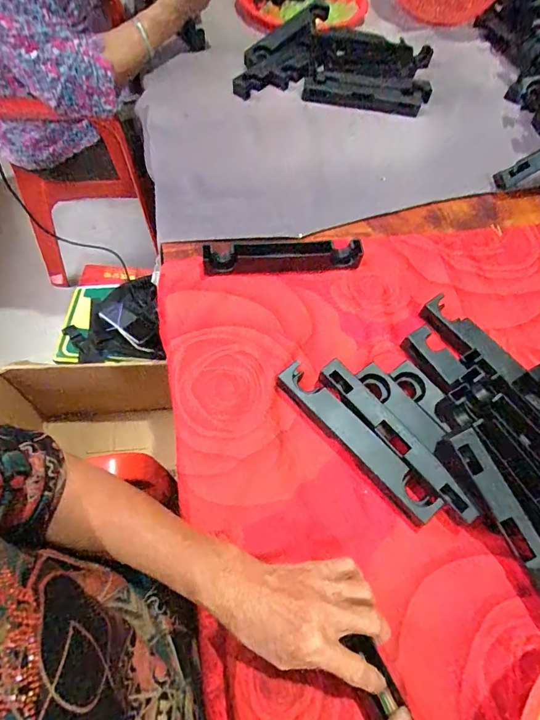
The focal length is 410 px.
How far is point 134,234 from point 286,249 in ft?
3.55

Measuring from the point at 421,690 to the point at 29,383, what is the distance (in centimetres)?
82.4

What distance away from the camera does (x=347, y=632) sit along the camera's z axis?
303 millimetres

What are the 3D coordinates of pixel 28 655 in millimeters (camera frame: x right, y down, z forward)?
(-115, 141, 198)

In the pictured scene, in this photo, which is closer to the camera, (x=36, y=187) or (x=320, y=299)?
(x=320, y=299)

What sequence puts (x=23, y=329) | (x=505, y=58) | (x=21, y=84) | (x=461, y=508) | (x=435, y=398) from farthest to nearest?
1. (x=23, y=329)
2. (x=505, y=58)
3. (x=21, y=84)
4. (x=435, y=398)
5. (x=461, y=508)

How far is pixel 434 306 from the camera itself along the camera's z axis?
490 mm

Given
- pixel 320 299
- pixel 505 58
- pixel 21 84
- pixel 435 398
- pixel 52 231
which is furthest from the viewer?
pixel 52 231

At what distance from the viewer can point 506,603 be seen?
1.196 ft

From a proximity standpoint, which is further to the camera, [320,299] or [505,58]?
[505,58]

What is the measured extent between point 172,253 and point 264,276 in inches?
4.92

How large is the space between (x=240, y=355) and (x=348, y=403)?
132 millimetres

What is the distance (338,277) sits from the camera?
1.707ft

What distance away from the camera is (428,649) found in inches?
13.65

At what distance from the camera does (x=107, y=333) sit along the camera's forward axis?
944mm

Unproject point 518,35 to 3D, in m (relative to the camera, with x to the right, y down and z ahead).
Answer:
(0.519, -0.679, 0.866)

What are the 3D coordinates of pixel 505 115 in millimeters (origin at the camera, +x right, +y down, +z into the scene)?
(399, -415, 703)

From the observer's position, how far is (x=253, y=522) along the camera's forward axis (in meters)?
0.38

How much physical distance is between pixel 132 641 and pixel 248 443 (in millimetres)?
183

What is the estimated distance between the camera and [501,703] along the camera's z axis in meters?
0.33

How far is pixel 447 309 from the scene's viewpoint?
0.50 meters

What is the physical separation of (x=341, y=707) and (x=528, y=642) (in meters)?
0.17

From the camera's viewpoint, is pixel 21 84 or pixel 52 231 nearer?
pixel 21 84
